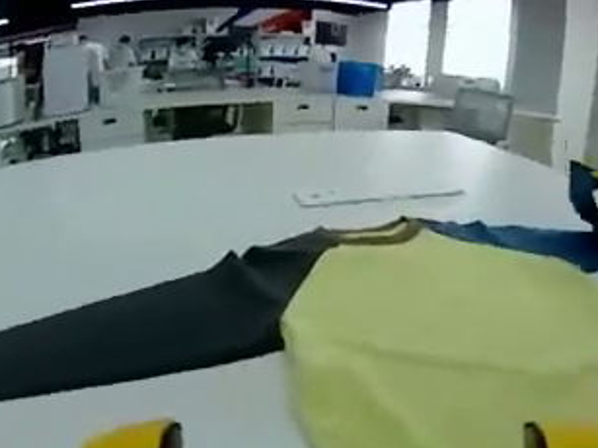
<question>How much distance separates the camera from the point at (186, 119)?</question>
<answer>I'd estimate 3.30 meters.</answer>
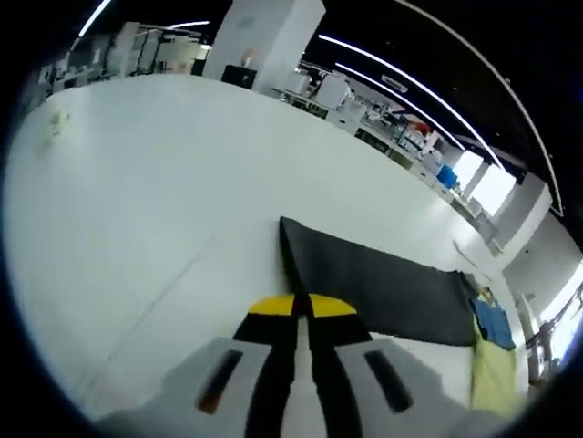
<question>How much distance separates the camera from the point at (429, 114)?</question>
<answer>I'd estimate 4.83 meters.</answer>
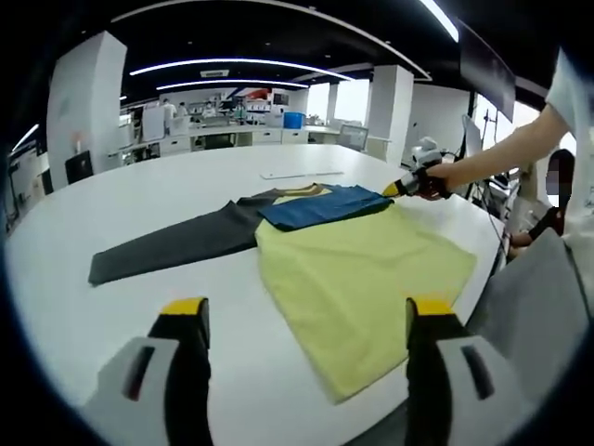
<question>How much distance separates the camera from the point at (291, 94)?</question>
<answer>I'd estimate 6.42 meters.</answer>
